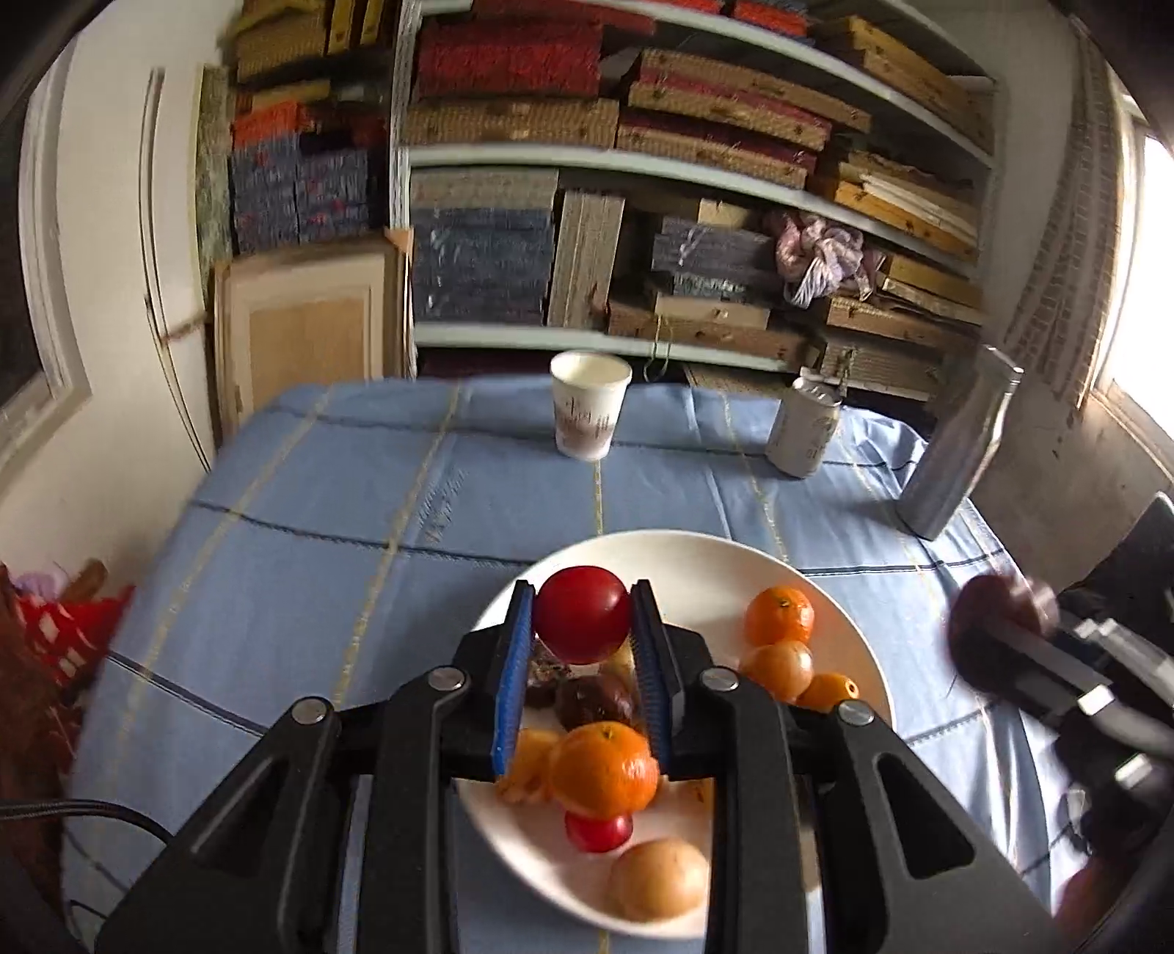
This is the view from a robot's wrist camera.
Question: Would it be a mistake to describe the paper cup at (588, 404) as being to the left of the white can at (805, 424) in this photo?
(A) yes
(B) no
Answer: (B) no

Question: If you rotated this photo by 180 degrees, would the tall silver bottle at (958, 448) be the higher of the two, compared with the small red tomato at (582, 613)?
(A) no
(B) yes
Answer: (A) no

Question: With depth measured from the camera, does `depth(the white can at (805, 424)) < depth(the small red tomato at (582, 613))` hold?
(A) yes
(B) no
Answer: (B) no

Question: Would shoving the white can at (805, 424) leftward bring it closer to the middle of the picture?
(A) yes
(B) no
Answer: (A) yes

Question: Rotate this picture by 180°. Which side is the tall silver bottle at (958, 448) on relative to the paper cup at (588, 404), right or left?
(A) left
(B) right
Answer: (A) left

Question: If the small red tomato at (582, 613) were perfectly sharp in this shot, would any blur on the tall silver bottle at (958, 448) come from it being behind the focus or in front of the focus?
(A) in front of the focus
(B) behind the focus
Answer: (B) behind the focus

